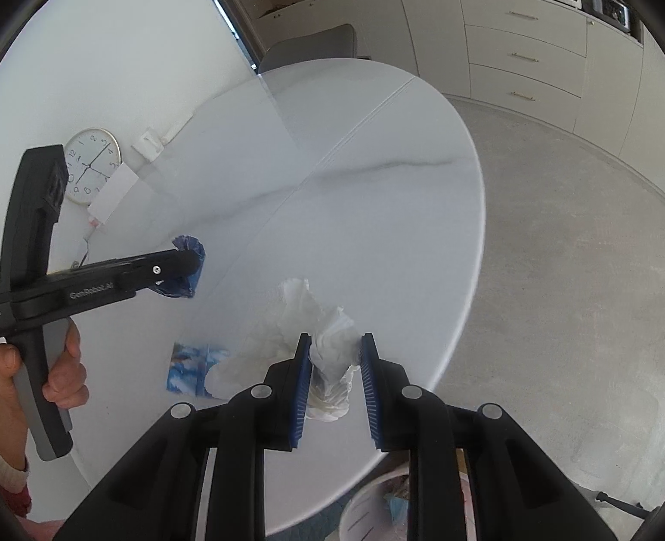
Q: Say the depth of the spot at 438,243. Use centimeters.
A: 21.7 centimeters
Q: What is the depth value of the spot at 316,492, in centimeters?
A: 14.9 centimeters
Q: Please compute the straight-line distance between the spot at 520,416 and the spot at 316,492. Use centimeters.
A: 86.7 centimeters
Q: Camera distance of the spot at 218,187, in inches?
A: 15.0 inches
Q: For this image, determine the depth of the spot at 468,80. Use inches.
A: 51.1 inches
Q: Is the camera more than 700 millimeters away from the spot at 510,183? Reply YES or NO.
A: YES
